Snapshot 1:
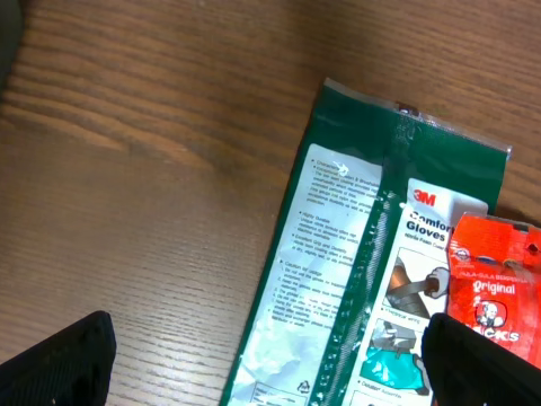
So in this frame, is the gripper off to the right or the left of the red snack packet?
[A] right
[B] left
B
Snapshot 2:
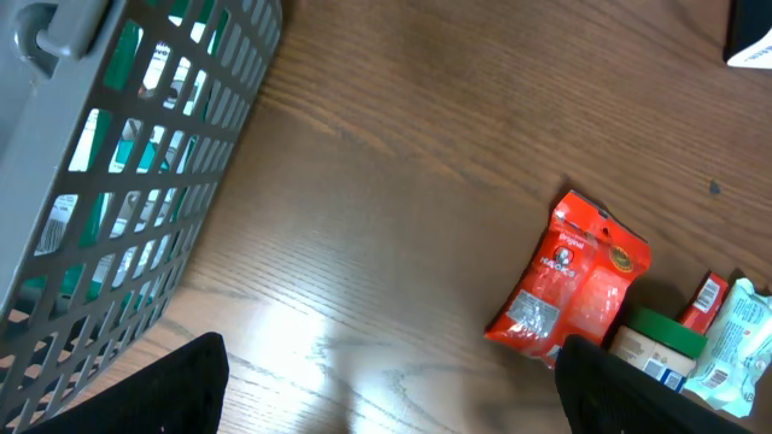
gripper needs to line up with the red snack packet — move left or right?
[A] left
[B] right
B
